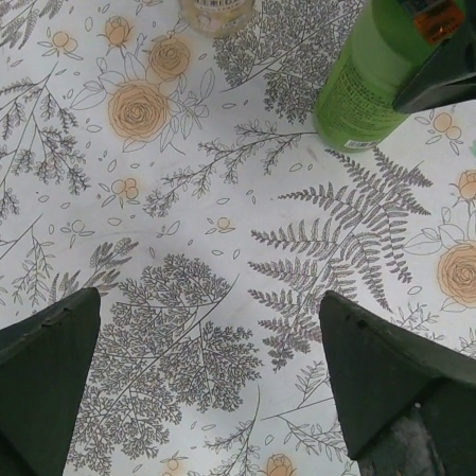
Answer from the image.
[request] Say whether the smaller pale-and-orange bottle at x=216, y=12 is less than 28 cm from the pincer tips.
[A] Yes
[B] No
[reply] A
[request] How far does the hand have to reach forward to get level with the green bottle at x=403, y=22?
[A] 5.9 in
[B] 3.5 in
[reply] B
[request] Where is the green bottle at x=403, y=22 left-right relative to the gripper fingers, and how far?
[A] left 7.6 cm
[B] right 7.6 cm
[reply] B
